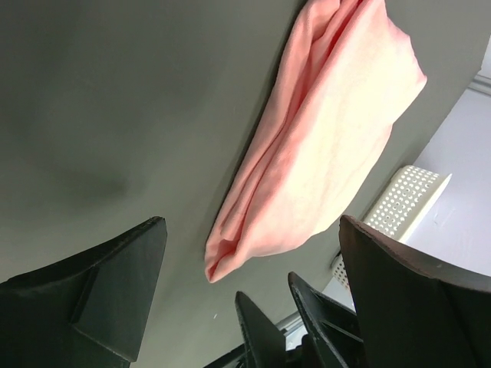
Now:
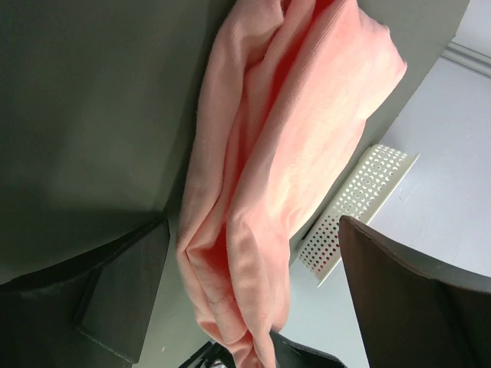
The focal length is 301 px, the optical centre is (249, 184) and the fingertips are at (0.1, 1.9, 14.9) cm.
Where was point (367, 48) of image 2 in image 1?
[393, 46]
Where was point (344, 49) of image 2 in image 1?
[375, 41]
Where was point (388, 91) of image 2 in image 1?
[411, 98]
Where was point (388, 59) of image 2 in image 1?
[409, 63]
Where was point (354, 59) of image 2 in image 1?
[382, 51]
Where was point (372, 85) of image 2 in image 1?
[397, 83]
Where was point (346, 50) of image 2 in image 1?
[376, 43]
